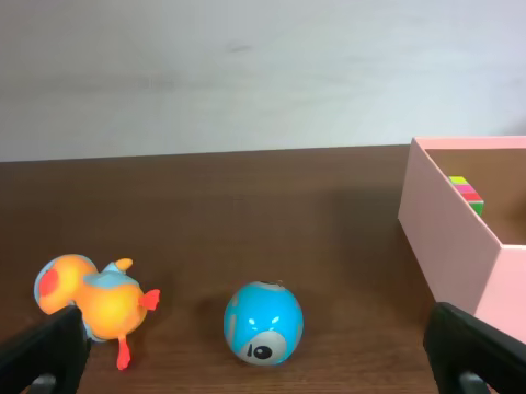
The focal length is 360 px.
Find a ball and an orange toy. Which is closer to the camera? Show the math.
Ball: pixel (262, 312), depth ≈ 24.4 cm
Orange toy: pixel (109, 297), depth ≈ 27.2 cm
Compare the depths: 24.4 < 27.2
Closer: ball
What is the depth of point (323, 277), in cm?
34.8
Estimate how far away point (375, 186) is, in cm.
50.0
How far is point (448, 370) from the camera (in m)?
0.085
